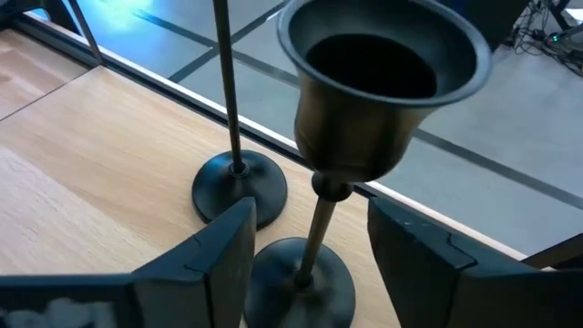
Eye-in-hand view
Operator: Left of the end effector or right of it, where's the placed holder near (240, 174)?
Robot: Left
Operator: Advance the TCP 200 millimeters along its approach direction: would it remain short of the placed holder near (240, 174)? (yes/no)
Robot: No
